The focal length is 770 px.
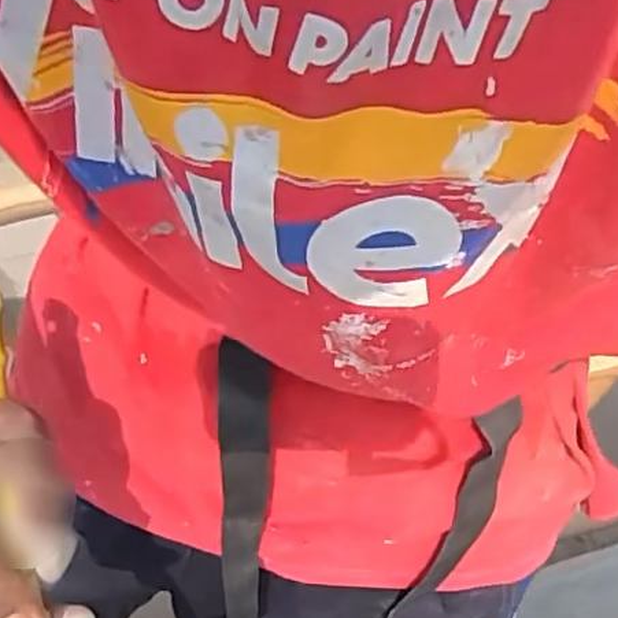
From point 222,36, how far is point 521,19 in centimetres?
6.0

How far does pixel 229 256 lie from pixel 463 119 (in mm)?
78

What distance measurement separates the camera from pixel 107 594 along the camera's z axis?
489 millimetres

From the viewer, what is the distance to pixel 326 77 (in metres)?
0.166

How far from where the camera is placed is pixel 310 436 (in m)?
0.363

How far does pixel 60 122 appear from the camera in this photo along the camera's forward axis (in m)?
0.239

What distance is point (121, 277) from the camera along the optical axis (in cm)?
38.0

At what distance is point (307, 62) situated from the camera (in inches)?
6.54

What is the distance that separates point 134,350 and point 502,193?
0.753 ft

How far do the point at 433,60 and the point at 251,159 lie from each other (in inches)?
1.79

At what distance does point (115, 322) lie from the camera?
39.3cm

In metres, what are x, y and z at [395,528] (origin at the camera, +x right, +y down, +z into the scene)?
(0.045, 0.115, 0.386)

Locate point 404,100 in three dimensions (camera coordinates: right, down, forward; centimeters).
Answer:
(2.0, -4.1, 17.4)

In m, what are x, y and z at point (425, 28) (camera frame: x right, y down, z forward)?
(0.023, -0.053, 0.167)

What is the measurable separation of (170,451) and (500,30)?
278mm

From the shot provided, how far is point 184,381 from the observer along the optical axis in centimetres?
36.9

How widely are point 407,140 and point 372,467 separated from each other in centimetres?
22.1

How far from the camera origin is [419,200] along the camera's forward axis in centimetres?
19.3
